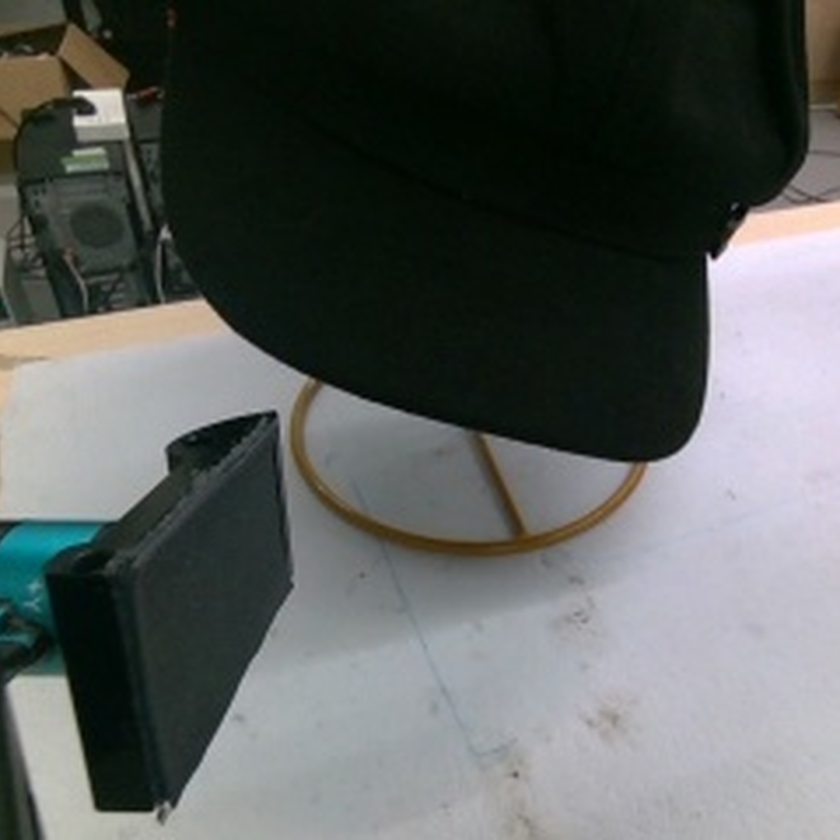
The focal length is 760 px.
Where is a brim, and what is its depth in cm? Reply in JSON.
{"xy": [516, 330], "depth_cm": 18.2}
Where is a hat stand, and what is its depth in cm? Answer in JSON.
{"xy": [526, 540], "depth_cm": 29.1}
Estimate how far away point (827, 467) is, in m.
0.339
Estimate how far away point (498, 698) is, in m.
0.243
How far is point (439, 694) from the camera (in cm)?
24.2
